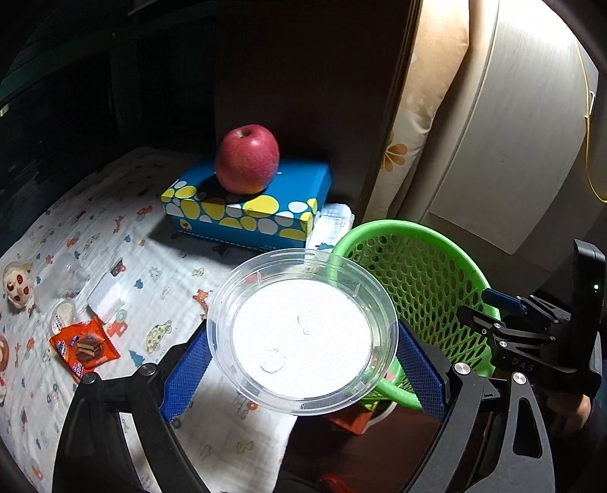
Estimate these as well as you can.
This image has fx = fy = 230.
what depth is the point at (276, 382) at
Report lengths in inches.
3.9 inches
Could you check if the point at (144, 196) is closer to the camera than 10 inches? Write 1 for yes and 0 for no.
0
Out of the point at (263, 353) and the point at (235, 156), which one is the farther away?
The point at (235, 156)
